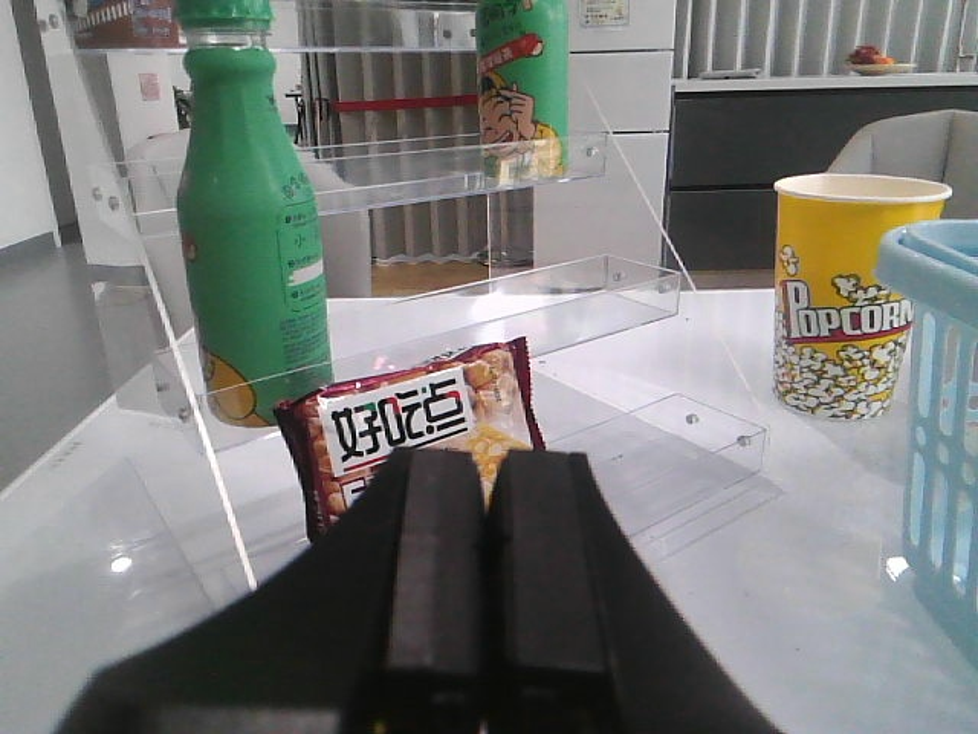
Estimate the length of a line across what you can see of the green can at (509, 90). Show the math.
Actual size: about 6.3 cm
Endpoints: (479, 90), (567, 90)
Apparent size = 567 - 479 = 88 px
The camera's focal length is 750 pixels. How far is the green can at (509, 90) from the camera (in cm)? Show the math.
Depth = focal length * actual size / apparent size = 750 * 6.3 / 88 = 53.7 cm
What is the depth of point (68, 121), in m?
0.448
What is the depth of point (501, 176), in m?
0.509
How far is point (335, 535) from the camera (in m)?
0.088
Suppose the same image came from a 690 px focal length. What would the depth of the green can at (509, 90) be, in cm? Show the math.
Depth = focal length * actual size / apparent size = 690 * 6.3 / 88 = 49.4 cm
